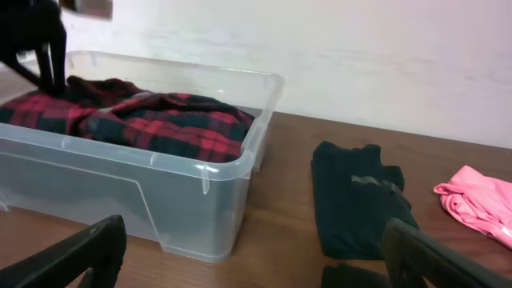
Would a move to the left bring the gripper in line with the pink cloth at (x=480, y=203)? no
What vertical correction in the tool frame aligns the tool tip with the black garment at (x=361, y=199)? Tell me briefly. You'd move 5.0 inches down.
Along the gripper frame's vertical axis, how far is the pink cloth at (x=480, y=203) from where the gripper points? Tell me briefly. Move the gripper 5.4 inches down.
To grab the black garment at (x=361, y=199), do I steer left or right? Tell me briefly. It's right for the black garment at (x=361, y=199).
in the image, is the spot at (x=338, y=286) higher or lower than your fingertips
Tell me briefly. The spot at (x=338, y=286) is lower in the image.
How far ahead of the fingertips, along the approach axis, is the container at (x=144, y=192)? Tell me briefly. Around 4.6 inches forward.
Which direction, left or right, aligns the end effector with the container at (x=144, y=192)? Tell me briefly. My answer: left.
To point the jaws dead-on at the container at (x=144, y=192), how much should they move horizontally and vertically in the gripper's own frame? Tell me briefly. It's 3.8 inches left and 2.5 inches down.
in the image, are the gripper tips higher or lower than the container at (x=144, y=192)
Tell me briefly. In the image, the gripper tips appear lower than the container at (x=144, y=192).
